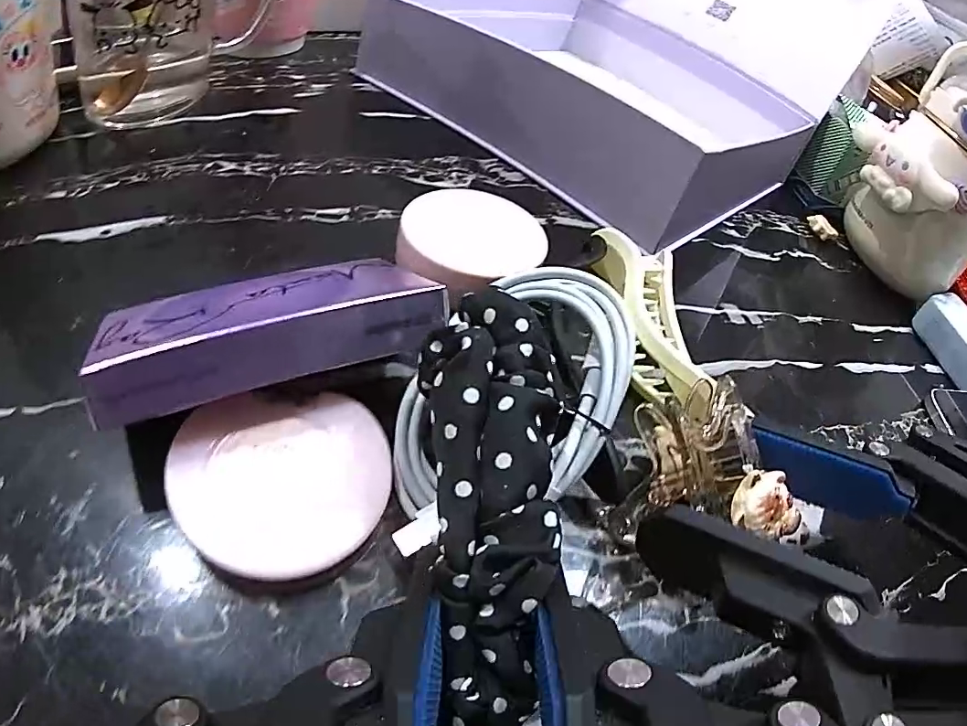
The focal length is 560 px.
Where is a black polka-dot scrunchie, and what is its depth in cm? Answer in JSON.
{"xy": [487, 381], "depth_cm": 11.0}
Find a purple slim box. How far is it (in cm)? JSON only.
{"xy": [163, 357], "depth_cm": 10.9}
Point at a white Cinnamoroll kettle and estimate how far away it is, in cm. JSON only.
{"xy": [919, 237], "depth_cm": 26.0}
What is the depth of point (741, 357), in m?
0.21
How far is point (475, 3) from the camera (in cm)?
30.8
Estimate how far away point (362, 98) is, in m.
0.27
